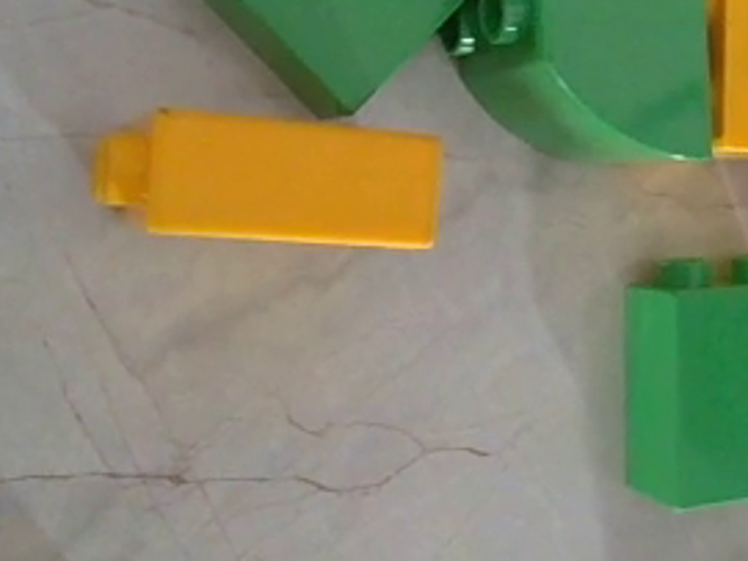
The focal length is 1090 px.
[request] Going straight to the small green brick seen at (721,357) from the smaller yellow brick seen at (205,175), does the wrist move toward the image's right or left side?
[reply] right
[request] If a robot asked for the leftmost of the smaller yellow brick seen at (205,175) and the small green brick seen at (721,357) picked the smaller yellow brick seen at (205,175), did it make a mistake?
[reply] no
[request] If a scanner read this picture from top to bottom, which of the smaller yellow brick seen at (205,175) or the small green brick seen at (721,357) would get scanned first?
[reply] the smaller yellow brick
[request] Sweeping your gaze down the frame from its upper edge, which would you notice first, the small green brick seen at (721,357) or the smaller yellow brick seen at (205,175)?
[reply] the smaller yellow brick
